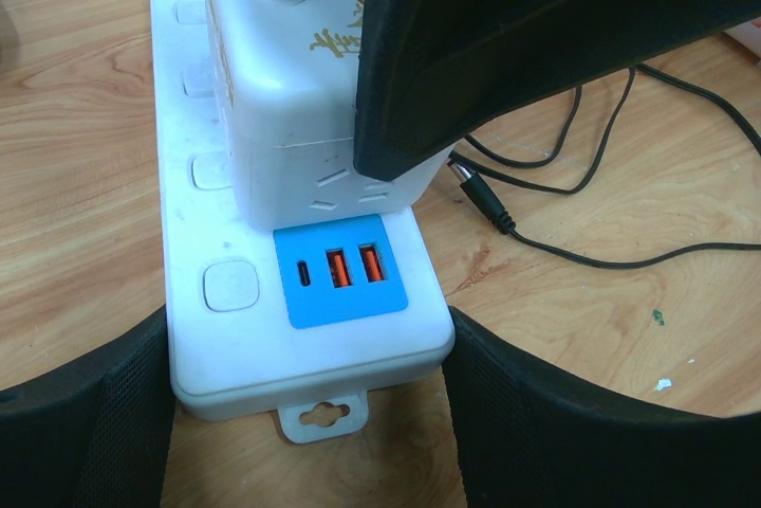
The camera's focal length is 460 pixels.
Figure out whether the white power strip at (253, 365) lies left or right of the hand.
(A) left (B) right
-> A
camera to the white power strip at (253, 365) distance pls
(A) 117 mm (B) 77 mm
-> A
